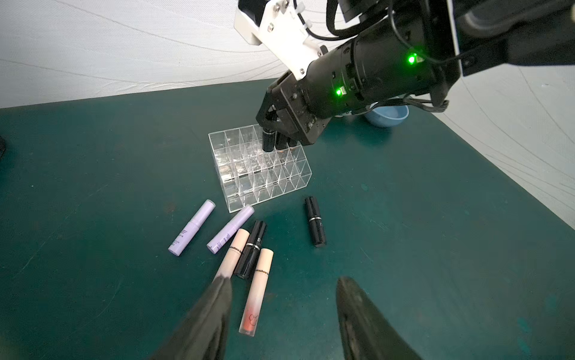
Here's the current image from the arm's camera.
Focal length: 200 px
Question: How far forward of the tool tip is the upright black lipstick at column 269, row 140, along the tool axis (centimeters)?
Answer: around 20.2 cm

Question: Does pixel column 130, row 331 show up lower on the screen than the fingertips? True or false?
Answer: true

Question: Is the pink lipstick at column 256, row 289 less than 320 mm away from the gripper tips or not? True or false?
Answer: true

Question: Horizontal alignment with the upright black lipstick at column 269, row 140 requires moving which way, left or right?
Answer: left

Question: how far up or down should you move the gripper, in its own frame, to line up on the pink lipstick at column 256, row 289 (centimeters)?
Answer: 14.5 cm down

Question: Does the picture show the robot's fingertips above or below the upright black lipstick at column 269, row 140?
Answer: below

